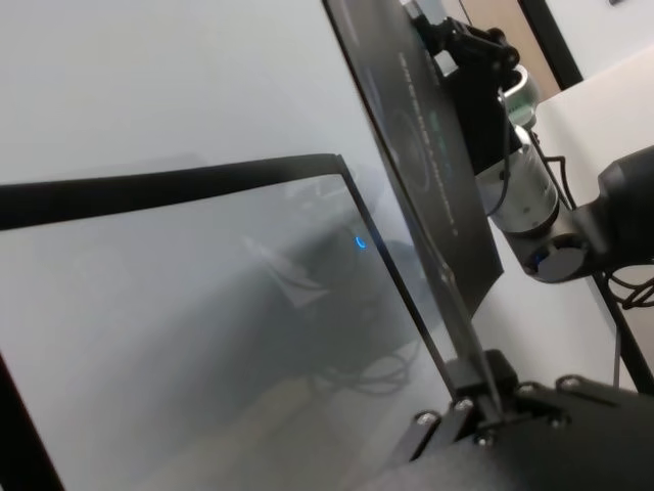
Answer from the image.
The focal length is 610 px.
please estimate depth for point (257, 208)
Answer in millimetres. About 337 millimetres from the camera.
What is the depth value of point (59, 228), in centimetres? Roughly 22.6 centimetres.
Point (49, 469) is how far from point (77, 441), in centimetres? The distance is about 1.4 centimetres.
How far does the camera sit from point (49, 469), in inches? Point (49, 469) sits about 7.4 inches away.
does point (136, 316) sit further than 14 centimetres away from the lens Yes
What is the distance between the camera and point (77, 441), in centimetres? It's about 20.0 centimetres away.
